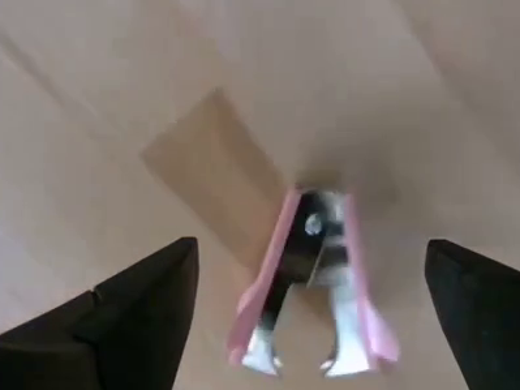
camera to the pink staple remover distance pls
Answer in metres. Round it. 0.12 m
